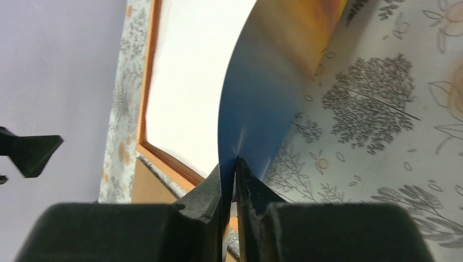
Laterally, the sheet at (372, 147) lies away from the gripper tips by 9.1cm right.
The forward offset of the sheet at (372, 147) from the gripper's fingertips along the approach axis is 1.0cm.
